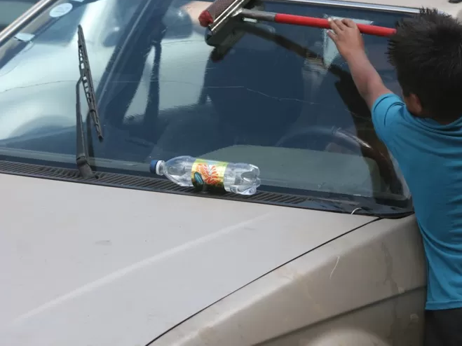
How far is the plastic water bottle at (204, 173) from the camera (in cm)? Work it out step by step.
Edges: (149, 167), (260, 181)
Actual size ≈ 31.3 cm
Size in the image = sqrt((260 - 149)^2 + (181 - 167)^2) = 112 px
Focal length ≈ 1840 px
Depth = focal length * actual size / size in the image = 1840 * 31.3 / 112 = 514.2 cm
